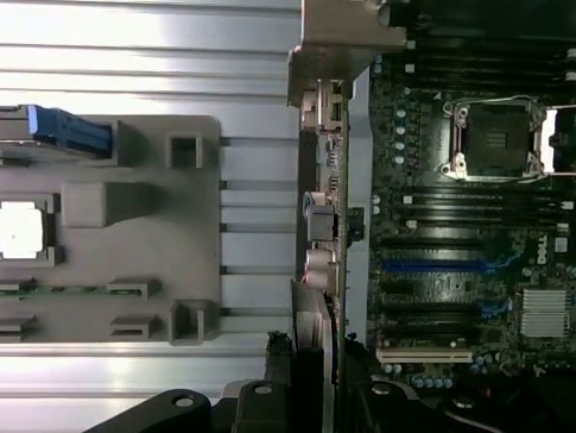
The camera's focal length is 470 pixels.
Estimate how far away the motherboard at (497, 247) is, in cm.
43.3
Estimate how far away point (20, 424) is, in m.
0.44
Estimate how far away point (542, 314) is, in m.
0.43
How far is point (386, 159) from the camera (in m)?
0.42
